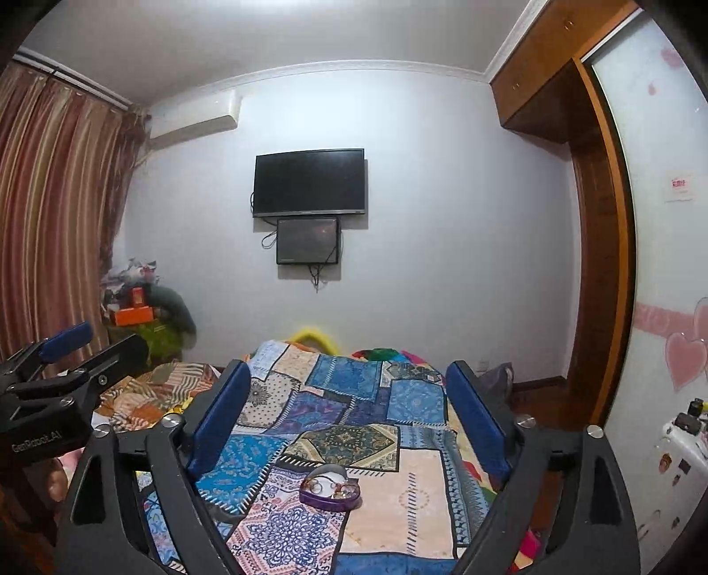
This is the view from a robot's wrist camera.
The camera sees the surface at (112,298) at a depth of 1.45 meters.
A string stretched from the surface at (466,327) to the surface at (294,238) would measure 1.28 meters.
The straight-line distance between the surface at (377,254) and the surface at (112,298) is 1.92 meters.
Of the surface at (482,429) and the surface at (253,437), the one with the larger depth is the surface at (253,437).
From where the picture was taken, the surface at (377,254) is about 1.72 meters away.
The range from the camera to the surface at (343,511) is 0.34 meters.
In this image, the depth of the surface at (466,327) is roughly 1.73 meters.
